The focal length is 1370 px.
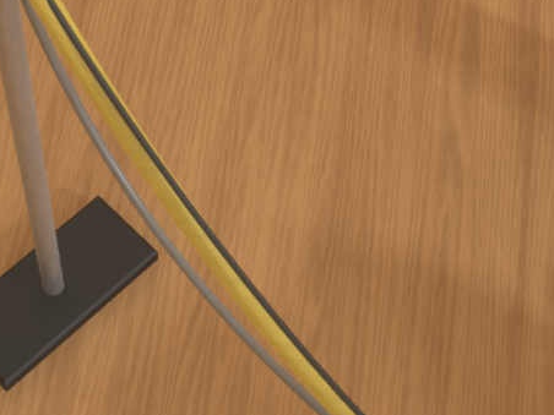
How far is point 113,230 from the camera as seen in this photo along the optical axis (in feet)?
2.890

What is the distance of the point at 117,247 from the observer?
0.876 m

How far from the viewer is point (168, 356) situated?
0.864 meters

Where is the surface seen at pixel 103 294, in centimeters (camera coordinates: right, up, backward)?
(-10.7, -5.4, -86.2)

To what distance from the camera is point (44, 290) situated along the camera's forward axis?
85.7 cm

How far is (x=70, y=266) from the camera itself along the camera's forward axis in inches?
34.19

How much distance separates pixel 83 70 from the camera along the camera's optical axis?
21.52 inches

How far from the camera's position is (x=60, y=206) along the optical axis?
35.49 inches

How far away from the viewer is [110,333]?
86.8 cm

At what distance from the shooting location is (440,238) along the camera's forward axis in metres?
0.913
